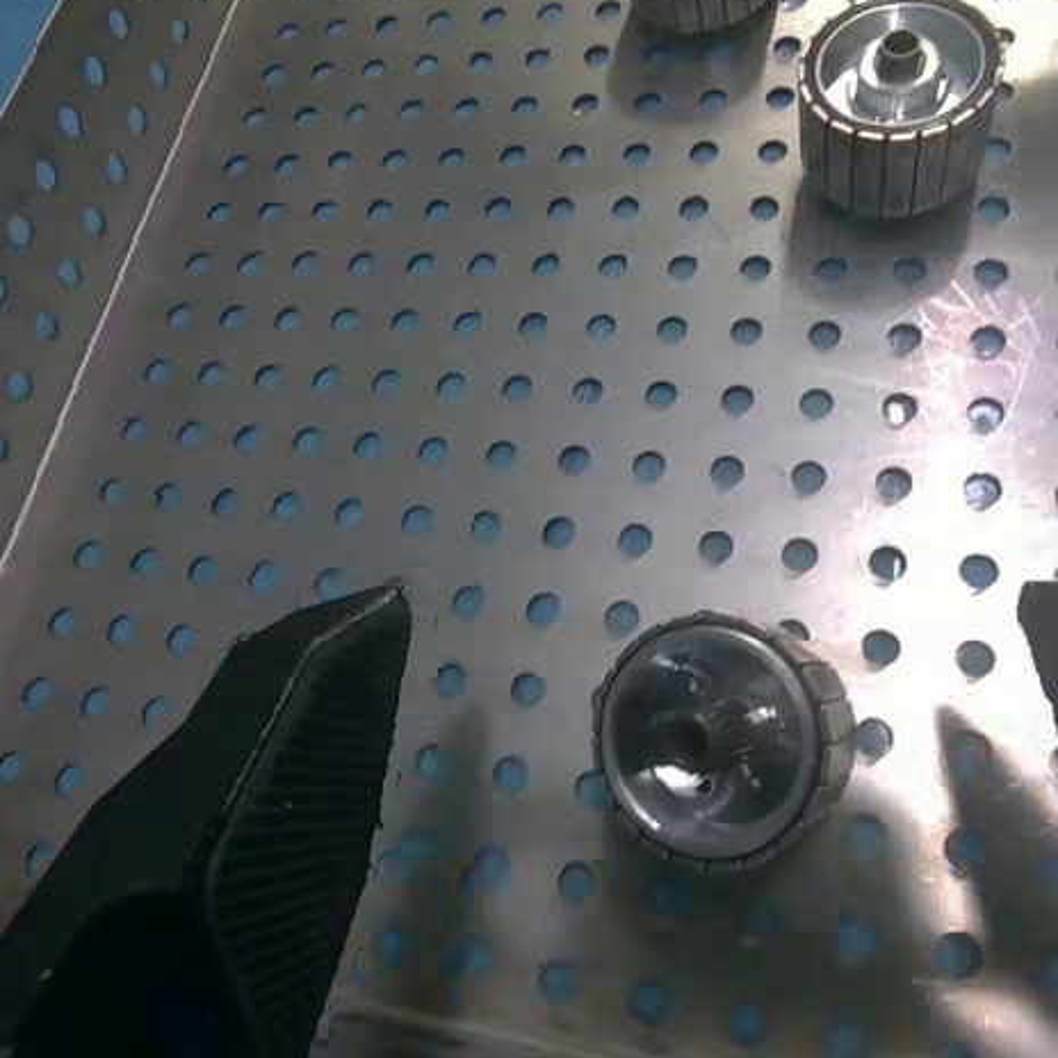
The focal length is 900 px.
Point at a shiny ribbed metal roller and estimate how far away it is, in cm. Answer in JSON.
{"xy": [897, 74], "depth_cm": 15.4}
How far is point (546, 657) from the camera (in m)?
0.158
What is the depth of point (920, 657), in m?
0.144
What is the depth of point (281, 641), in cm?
8.1
